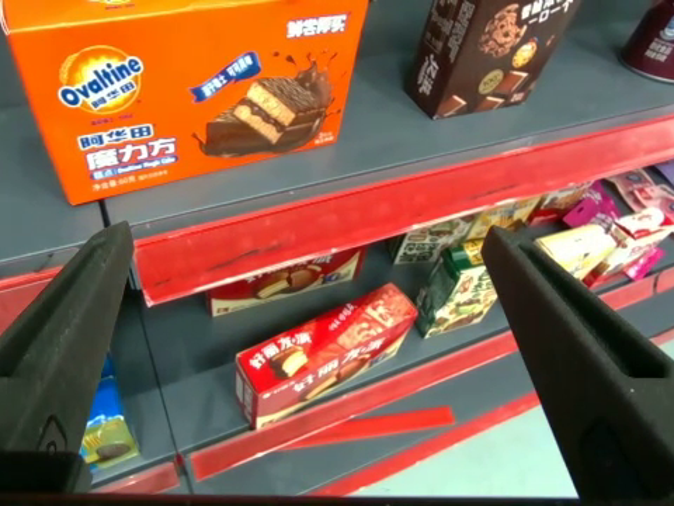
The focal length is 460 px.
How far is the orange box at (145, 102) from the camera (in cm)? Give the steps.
Physical size ≈ 17.0 cm
Edge pixels: (28, 102), (346, 102)
Apparent size = 346 - 28 = 318 px
Depth = focal length × physical size / apparent size = 460 × 17.0 / 318 = 24.6 cm
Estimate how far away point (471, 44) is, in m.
0.291
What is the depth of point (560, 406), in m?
0.089
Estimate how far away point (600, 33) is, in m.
0.432
